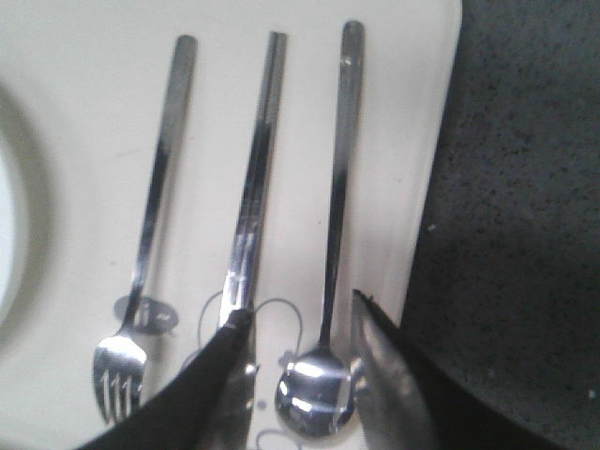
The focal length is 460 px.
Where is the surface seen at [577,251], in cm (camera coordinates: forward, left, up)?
(18.7, -11.3, -1.5)

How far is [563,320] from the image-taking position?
18.7 centimetres

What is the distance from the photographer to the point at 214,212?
0.209 metres

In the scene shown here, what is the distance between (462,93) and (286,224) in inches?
3.66

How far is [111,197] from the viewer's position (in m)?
0.216

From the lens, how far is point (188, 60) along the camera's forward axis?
0.693ft

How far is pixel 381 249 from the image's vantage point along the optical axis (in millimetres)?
197

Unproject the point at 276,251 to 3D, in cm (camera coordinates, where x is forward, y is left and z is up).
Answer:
(20.4, 0.9, -1.7)

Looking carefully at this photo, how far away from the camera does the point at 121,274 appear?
21.5 centimetres

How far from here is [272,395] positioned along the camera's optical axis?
0.203 meters

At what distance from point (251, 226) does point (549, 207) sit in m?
0.124

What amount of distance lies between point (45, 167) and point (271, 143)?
11.0cm

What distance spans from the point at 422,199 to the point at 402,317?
0.051 metres

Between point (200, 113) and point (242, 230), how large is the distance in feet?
0.186

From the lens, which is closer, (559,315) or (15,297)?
(559,315)

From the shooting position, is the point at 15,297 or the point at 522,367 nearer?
the point at 522,367

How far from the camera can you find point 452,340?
19.4cm

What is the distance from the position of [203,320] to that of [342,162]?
9.4cm

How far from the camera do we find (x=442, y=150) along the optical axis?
0.196 meters

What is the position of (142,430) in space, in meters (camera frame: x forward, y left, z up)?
(0.066, 0.022, -0.031)

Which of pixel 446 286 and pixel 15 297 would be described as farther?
pixel 15 297
